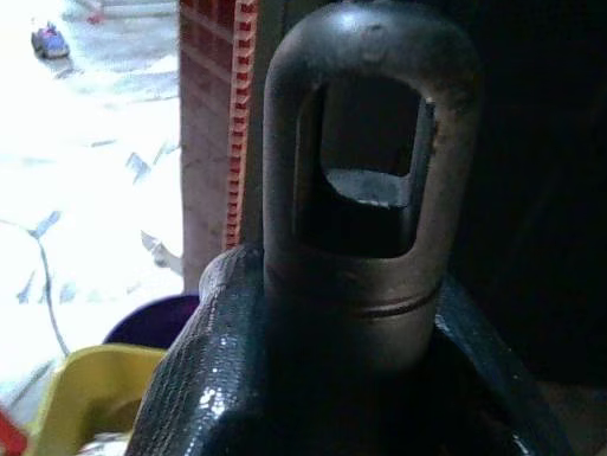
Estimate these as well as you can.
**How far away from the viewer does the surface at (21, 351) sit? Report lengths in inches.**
Close to 35.4 in.

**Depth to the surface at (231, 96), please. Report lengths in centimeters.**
The depth is 62.4 cm.

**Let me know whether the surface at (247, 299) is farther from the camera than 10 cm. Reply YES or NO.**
NO

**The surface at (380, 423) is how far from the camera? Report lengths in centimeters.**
Maybe 6.7 cm.

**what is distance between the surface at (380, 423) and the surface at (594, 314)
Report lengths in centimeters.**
roughly 98.5 cm

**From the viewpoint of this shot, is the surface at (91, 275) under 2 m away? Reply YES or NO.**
YES

